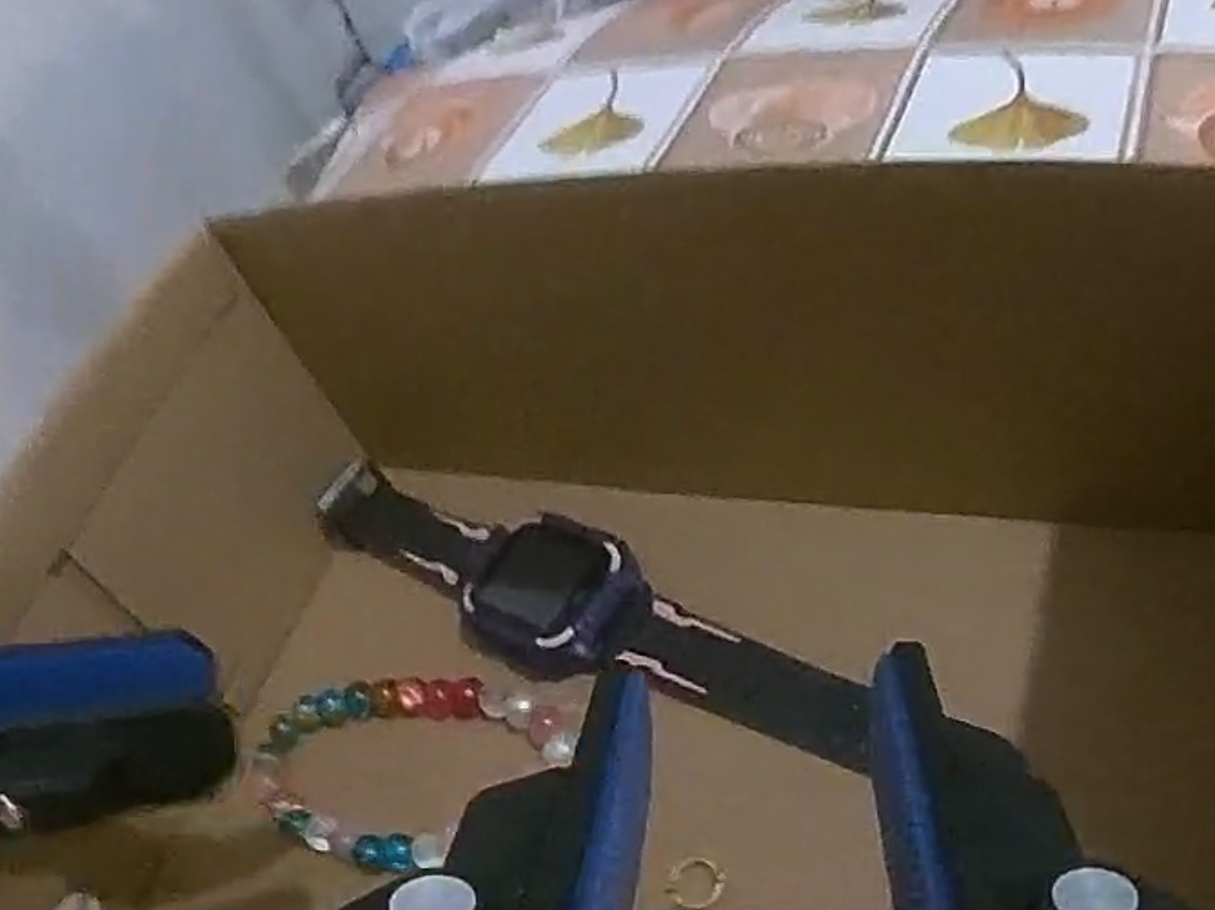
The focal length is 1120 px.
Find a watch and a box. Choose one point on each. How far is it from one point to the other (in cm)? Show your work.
Watch: at (545, 593), depth ≈ 28.8 cm
Box: at (1039, 420), depth ≈ 24.9 cm
Gap in the image plane ≈ 12.8 cm
Depth gap = 28.8 - 24.9 = 3.9 cm
Total distance = √(gap in the image plane² + depth gap²) = √(12.8² + 3.9²) = 13.4 cm
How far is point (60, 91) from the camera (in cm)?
118.9
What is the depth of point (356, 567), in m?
0.336
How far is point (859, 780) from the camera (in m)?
0.244
